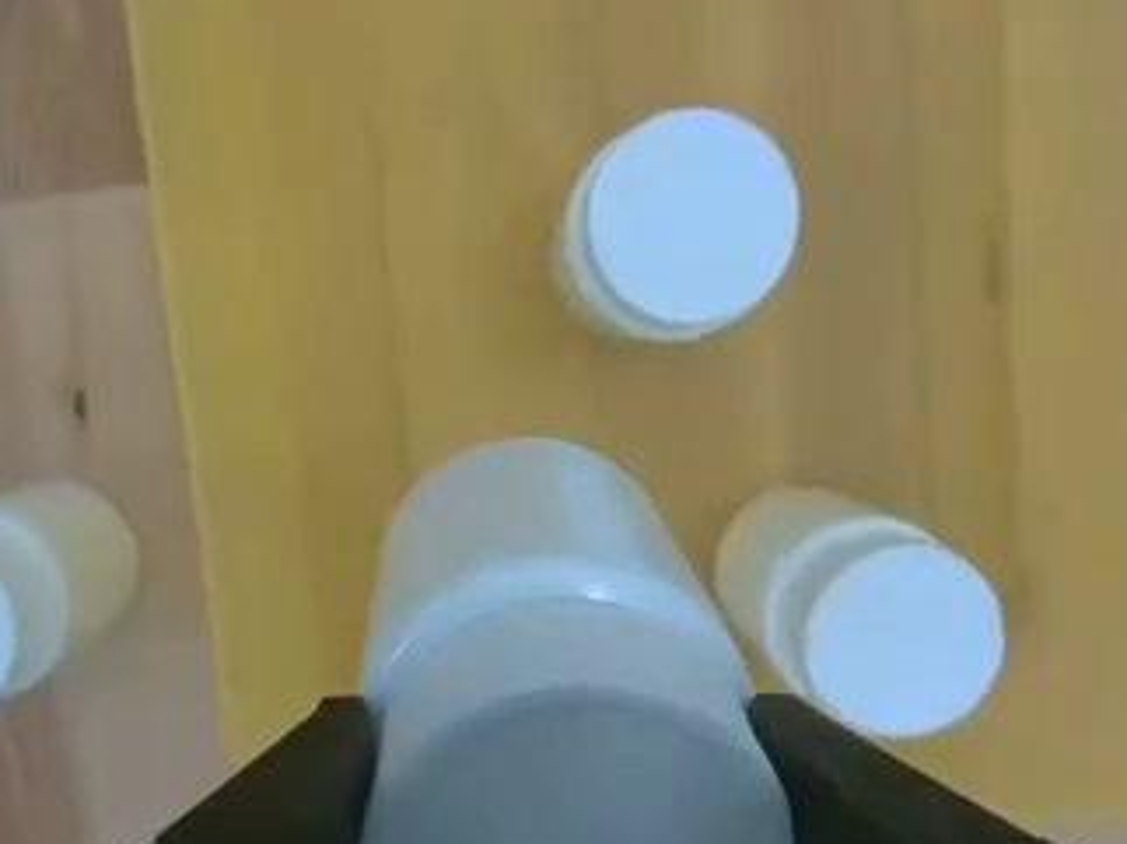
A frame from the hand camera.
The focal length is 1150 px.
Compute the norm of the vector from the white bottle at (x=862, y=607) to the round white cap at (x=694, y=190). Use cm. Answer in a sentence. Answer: The distance is about 7.8 cm.
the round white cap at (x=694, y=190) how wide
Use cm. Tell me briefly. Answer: Maybe 3.5 cm.
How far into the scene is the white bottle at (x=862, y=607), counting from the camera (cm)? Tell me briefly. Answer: Maybe 20.3 cm.
